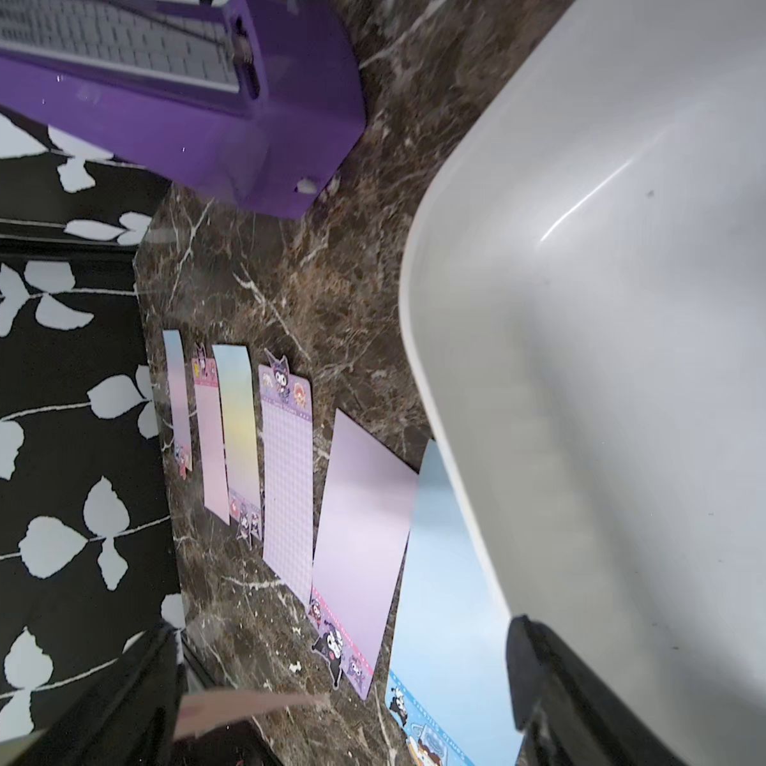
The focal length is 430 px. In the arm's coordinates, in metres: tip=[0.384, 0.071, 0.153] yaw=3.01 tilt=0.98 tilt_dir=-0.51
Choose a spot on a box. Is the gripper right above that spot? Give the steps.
Box: pixel (729, 330)
Going straight down, the gripper lands at: (616, 497)
Offset right in the picture ~ 0.028 m
Offset up in the picture ~ 0.062 m
Picture right, in the arm's axes = (cos(yaw), sin(yaw)) = (cos(3.01), sin(3.01)) = (-0.991, 0.131)
Picture up, in the arm's axes = (-sin(yaw), cos(yaw)) = (-0.131, -0.991)
Move = offset right * picture right + offset up * picture up = 0.028 * (-0.991, 0.131) + 0.062 * (-0.131, -0.991) = (-0.036, -0.058) m
Target = tip + move = (0.384, 0.071) + (-0.036, -0.058) = (0.348, 0.013) m
Length of the move = sqrt((-0.036)**2 + (-0.058)**2) = 0.068 m
Lined up (within 0.02 m)? 0.068 >= 0.02, so no
